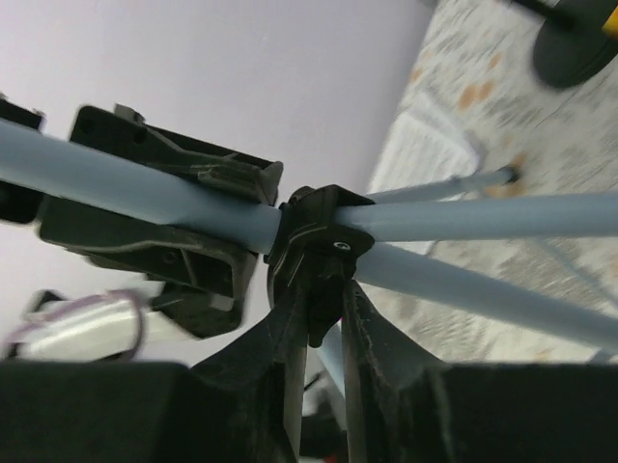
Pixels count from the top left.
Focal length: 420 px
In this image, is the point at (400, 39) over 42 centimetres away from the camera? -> yes
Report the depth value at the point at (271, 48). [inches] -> 30.6 inches
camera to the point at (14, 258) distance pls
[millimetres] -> 792 millimetres
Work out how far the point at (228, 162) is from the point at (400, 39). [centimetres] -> 78.7 centimetres
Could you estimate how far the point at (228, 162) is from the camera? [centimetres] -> 13.8 centimetres
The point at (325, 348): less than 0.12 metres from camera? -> no
